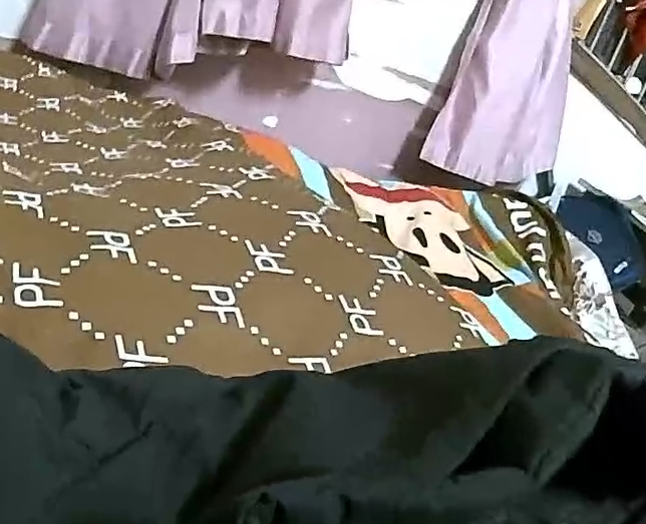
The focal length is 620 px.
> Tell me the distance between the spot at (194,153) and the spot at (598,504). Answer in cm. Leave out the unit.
52.1
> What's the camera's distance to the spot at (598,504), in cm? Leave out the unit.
16.7
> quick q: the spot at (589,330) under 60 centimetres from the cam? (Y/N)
N.
